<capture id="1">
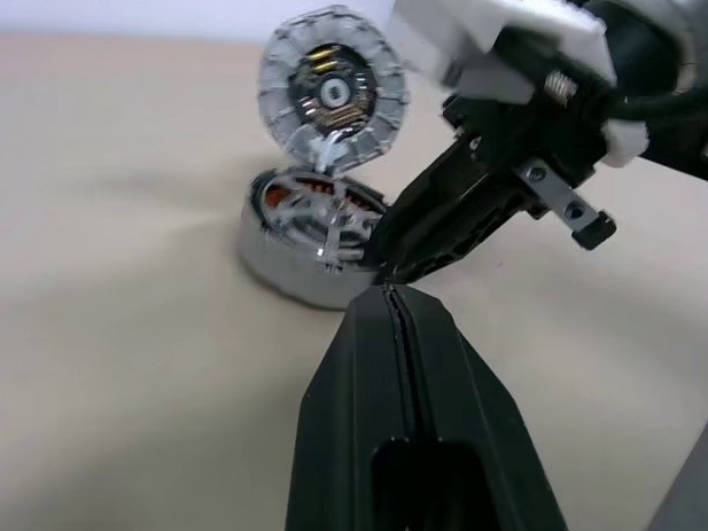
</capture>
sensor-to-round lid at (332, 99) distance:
249mm
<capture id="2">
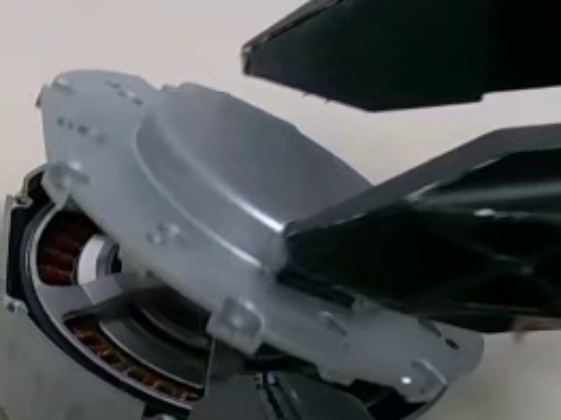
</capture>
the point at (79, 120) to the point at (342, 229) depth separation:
34mm
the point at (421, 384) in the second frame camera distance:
128mm
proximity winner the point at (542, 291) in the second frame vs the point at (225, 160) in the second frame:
the point at (542, 291) in the second frame
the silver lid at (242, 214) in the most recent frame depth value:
128mm
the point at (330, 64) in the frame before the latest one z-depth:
241mm
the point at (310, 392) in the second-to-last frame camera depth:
70mm
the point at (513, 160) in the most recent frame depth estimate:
109mm
